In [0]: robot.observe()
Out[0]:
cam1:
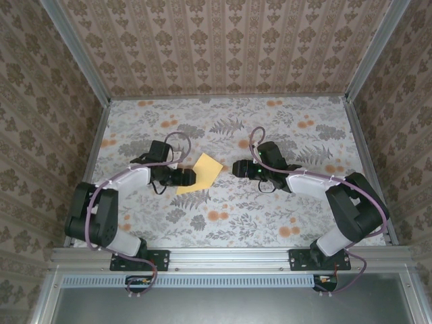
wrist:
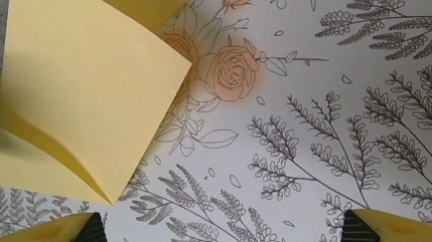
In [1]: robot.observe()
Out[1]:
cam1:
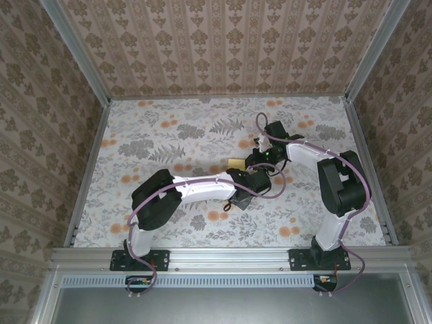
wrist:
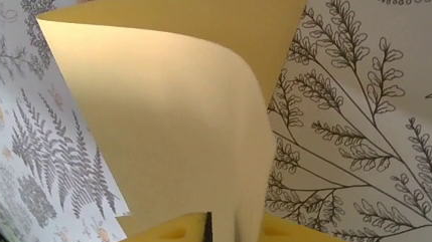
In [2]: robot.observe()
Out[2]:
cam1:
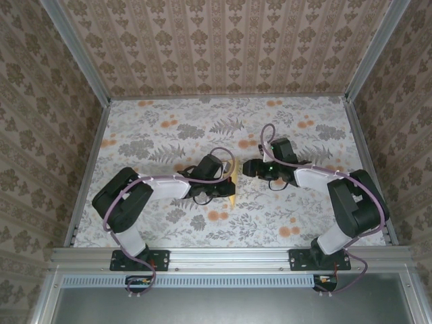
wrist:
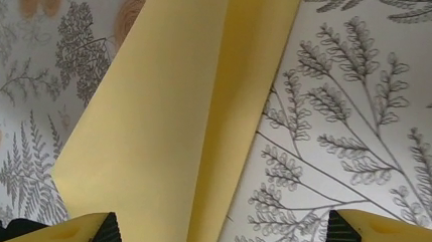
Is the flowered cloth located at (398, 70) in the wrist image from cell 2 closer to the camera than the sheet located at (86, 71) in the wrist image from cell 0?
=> yes
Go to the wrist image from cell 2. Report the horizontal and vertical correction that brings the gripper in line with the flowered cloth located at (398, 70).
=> right by 0.055 m, up by 0.023 m
